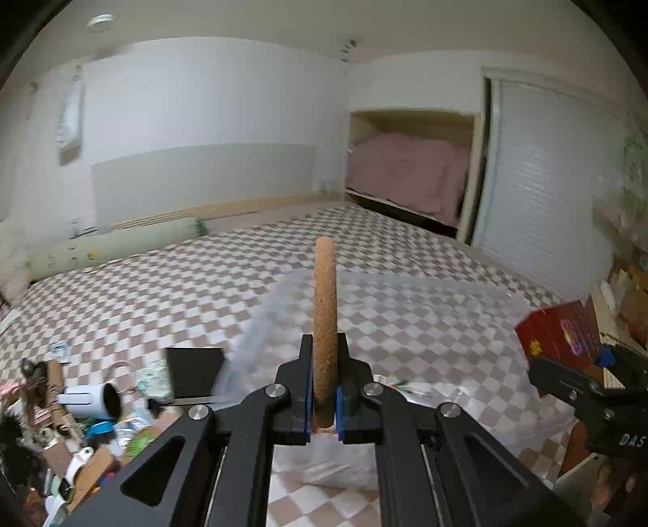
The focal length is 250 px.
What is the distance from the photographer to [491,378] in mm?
395

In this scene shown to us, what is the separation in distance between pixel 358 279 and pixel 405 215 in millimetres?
1164

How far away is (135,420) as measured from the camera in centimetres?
27.9

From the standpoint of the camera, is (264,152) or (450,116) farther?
(264,152)

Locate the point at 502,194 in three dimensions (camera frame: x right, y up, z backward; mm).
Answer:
(744, 343, -782)

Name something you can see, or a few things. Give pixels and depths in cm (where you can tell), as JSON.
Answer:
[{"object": "white tube", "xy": [91, 401]}, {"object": "black box", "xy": [194, 371], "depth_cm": 34.3}, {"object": "round cork coaster", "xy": [325, 324], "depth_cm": 8.8}, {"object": "green bolster", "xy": [113, 247], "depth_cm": 74.7}, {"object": "clear plastic bag", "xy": [425, 324]}, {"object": "wooden ledge", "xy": [608, 324]}]

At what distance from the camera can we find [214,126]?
35.60 inches

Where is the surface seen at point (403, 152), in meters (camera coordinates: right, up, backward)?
(0.420, 0.642, -1.108)

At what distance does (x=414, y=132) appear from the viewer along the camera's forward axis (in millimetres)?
1250

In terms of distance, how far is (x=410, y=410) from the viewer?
6.7cm

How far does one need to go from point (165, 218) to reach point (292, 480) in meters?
1.110

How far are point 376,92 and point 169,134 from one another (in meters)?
1.072

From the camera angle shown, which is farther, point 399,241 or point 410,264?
point 399,241

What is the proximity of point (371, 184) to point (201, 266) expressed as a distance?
1005 mm

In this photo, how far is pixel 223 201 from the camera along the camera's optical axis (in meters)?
1.109

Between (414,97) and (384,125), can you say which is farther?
(384,125)

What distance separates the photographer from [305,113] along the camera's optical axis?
1.131m

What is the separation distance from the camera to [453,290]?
1.142 feet
